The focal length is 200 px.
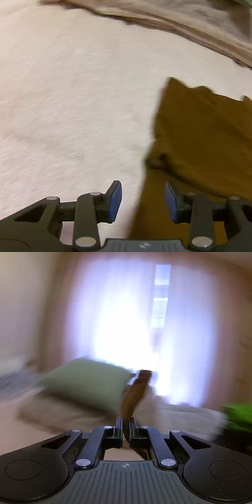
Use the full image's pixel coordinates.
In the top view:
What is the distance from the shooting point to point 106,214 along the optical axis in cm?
8.7

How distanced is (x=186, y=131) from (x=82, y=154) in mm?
150

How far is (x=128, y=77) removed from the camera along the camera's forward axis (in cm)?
32.7

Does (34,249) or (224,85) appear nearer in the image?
(34,249)

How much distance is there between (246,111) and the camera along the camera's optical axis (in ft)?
1.104

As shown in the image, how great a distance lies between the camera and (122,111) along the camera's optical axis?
286 mm

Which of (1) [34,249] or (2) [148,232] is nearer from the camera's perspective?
(1) [34,249]

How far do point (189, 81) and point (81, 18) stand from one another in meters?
0.290

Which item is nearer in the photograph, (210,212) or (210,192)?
(210,212)

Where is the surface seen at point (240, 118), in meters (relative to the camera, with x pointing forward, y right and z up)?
(0.320, 0.213, 0.017)

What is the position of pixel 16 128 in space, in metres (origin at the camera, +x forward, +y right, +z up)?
(0.232, -0.147, -0.002)

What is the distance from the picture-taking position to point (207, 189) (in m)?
0.234

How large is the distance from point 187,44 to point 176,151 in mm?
311

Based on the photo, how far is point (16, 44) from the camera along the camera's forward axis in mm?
317

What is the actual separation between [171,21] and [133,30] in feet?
0.329

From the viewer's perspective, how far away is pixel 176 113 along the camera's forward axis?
28.4 centimetres

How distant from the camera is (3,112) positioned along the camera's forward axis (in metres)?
0.238
